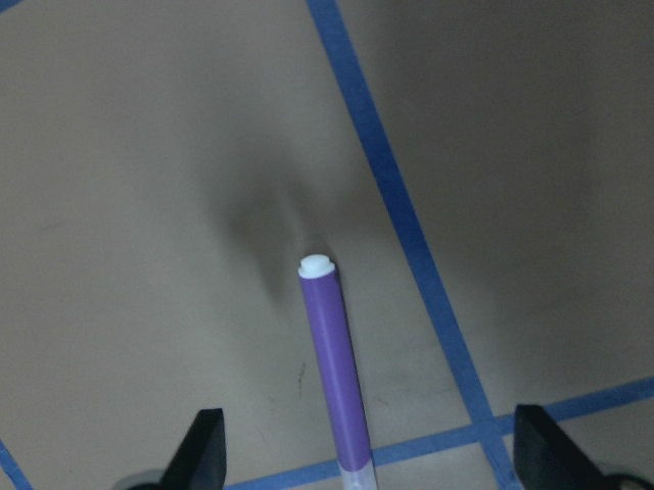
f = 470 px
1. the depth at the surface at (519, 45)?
approx. 0.166 metres
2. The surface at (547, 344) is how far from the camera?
approx. 0.196 metres
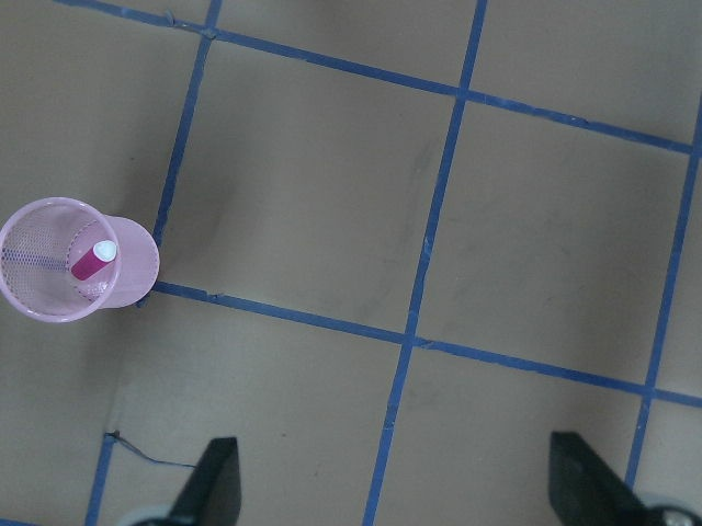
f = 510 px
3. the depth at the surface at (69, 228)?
approx. 0.425 metres
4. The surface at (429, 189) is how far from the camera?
approx. 0.481 metres
